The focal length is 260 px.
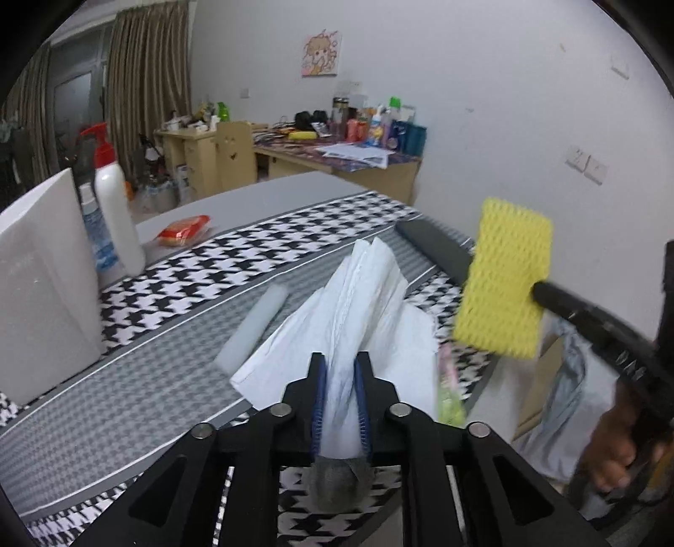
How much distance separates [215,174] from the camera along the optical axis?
1.497 metres

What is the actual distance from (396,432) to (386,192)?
1011mm

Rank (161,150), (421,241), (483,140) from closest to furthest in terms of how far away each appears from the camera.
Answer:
(421,241)
(483,140)
(161,150)

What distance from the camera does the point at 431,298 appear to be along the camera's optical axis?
0.935ft

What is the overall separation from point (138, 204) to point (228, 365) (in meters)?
3.021

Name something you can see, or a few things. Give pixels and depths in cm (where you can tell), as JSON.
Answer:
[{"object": "white foam roll", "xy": [252, 332], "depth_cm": 21.4}, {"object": "white block", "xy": [42, 286]}, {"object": "yellow sleeve", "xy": [503, 282], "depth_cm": 15.3}, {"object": "pump bottle", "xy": [116, 210]}, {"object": "red packet", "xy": [183, 229], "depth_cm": 30.3}, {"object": "houndstooth table mat", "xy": [105, 420]}]

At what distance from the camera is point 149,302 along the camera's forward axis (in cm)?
23.1

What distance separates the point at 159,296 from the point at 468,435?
0.299m

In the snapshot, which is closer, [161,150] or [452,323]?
[452,323]

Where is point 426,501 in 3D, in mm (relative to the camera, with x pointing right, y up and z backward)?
(19, -46, -41)

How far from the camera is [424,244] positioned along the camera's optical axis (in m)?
0.352

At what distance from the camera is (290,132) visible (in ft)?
3.507

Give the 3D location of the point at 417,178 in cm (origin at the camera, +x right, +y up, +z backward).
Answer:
(36.5, 53.7, -109.1)

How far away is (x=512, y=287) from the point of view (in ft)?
0.496

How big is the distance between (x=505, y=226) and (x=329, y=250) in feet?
0.729

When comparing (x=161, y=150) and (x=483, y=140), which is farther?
(x=161, y=150)

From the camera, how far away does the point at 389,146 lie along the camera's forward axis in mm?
996

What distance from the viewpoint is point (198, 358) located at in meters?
0.195
